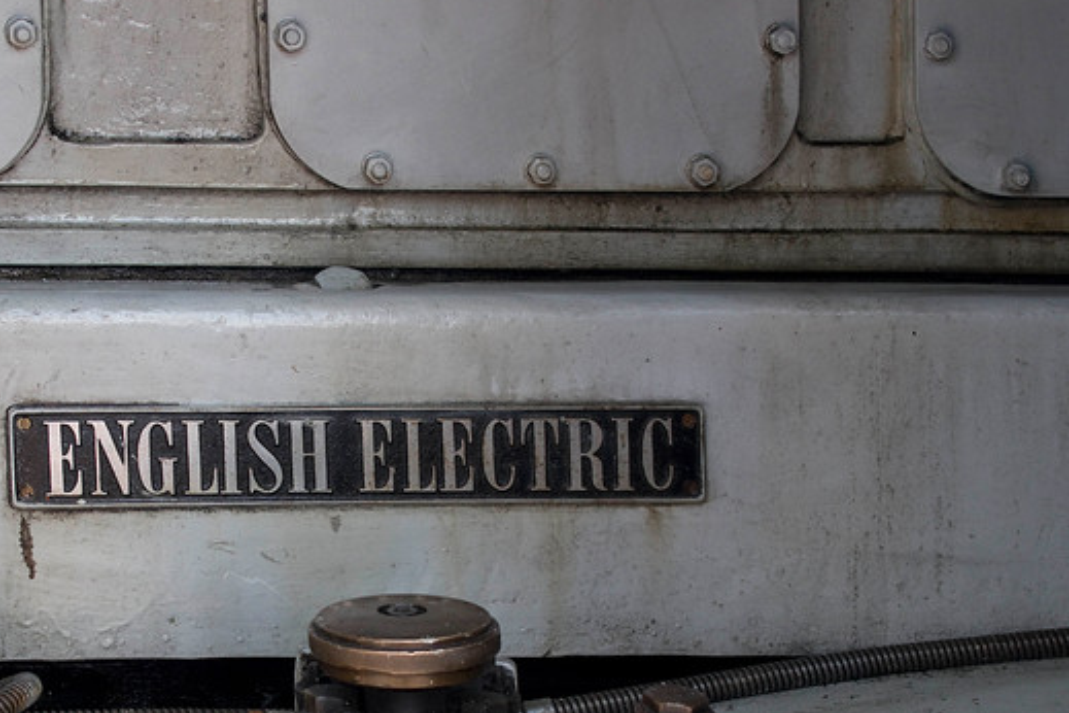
| depth reading for the round brass cap | 1.4 m |
| the english electric nameplate depth value | 1.6 m |
| the english electric nameplate actual length | 0.4 m |
| the round brass cap estimated length | 0.1 m |
